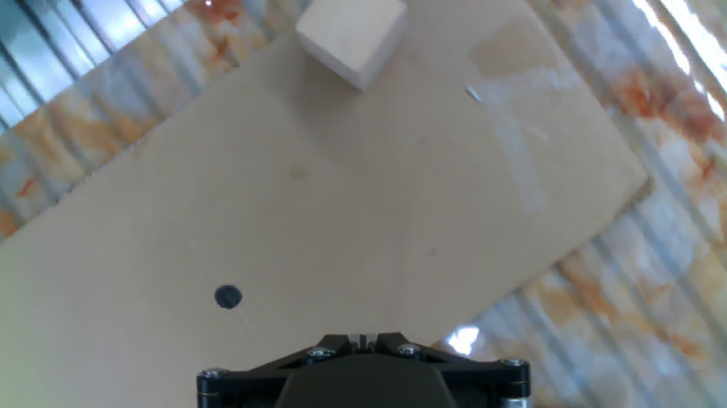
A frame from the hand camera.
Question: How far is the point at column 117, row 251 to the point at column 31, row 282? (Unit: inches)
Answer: 3.3in.

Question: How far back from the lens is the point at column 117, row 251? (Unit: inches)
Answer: 17.8in.

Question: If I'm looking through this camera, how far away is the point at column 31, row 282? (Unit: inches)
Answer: 17.9in.

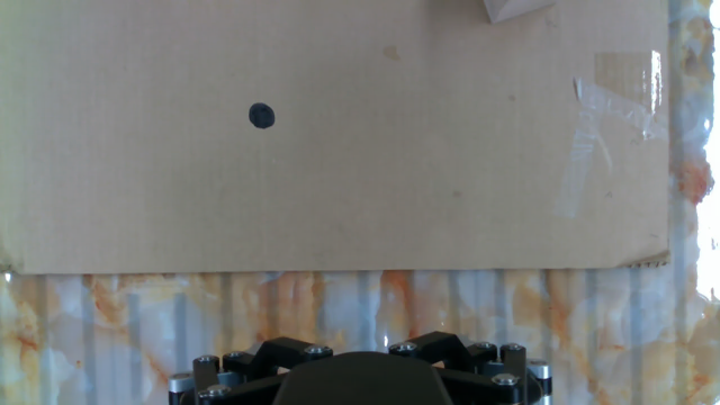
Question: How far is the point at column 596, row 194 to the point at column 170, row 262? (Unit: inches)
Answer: 14.8in.

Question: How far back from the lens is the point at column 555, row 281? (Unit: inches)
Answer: 17.6in.

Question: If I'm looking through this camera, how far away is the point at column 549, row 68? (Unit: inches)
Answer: 17.3in.

